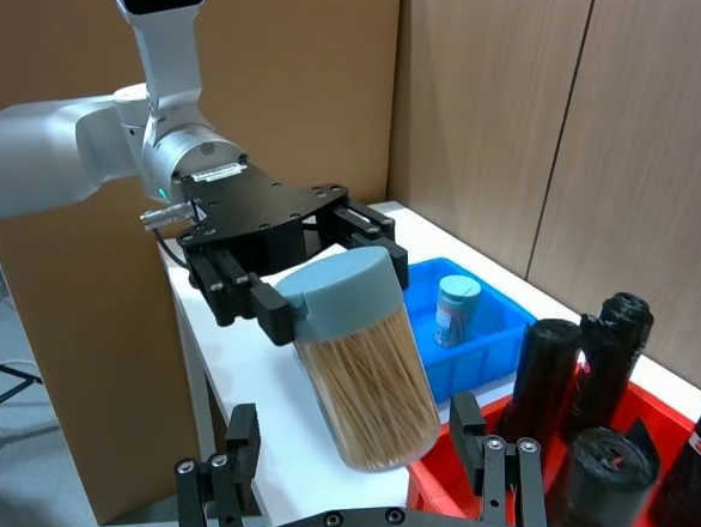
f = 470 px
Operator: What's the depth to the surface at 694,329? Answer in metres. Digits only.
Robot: 0.532
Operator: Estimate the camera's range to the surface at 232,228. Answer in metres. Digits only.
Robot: 0.219
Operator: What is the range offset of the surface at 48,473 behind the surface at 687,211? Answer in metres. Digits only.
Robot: 0.595
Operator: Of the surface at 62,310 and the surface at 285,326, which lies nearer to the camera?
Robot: surface at 285,326
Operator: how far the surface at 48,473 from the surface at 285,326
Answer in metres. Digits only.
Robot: 1.260
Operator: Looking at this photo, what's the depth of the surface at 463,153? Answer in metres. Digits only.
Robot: 0.795
